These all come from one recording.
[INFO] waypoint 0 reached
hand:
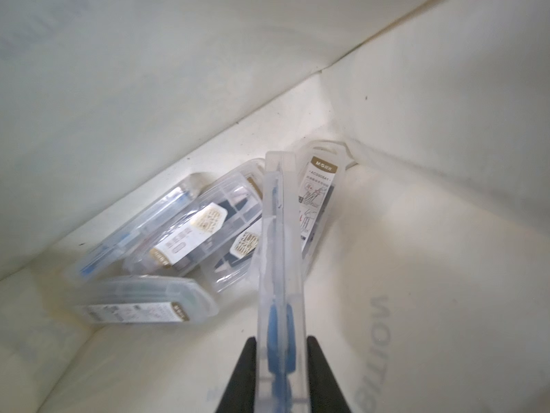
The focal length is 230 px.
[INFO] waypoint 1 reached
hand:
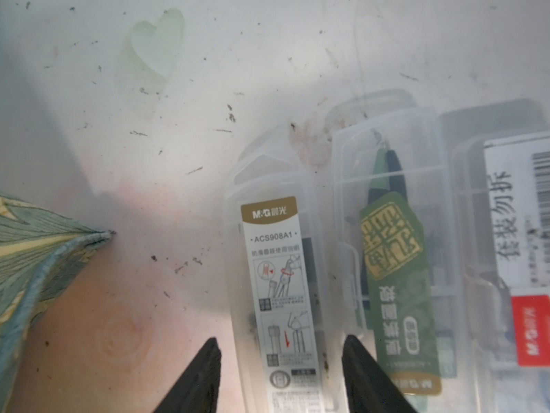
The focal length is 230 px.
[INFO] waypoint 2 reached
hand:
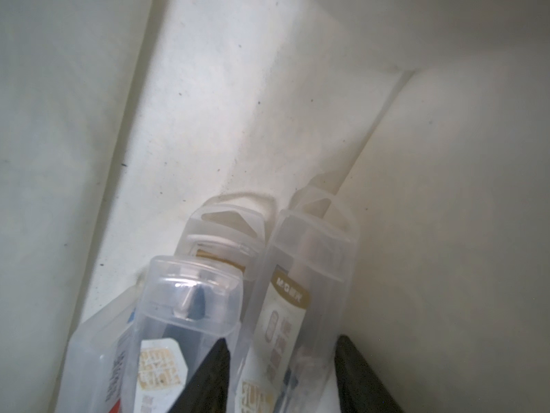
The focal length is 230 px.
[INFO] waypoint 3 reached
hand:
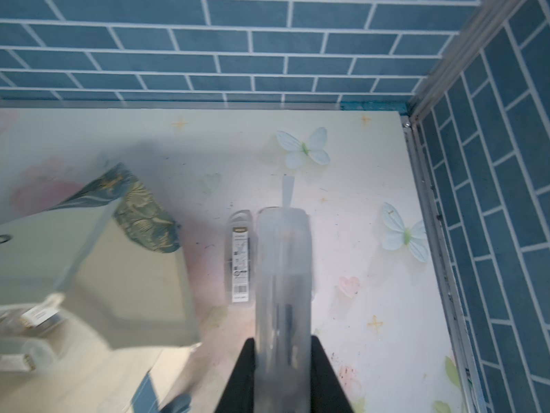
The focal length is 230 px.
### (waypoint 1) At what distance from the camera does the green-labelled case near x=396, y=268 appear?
86 millimetres.

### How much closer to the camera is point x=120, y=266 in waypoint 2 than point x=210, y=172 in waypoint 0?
76 millimetres.

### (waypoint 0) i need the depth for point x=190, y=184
195 millimetres.

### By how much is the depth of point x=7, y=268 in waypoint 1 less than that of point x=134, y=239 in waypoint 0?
93 millimetres.

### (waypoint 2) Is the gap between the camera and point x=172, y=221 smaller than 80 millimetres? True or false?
False.

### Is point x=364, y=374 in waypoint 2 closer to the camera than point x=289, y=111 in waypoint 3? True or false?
True.

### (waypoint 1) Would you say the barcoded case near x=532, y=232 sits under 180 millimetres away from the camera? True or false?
True.

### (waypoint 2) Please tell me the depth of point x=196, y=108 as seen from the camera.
114 millimetres.

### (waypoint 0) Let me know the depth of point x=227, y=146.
204 millimetres.

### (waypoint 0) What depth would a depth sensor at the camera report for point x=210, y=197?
191 millimetres.

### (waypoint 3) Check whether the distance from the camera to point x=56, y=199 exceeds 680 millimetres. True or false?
False.

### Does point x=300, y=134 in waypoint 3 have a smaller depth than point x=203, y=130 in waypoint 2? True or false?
False.

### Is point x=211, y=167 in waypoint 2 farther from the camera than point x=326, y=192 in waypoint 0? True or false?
False.

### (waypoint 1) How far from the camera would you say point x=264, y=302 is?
96 millimetres.

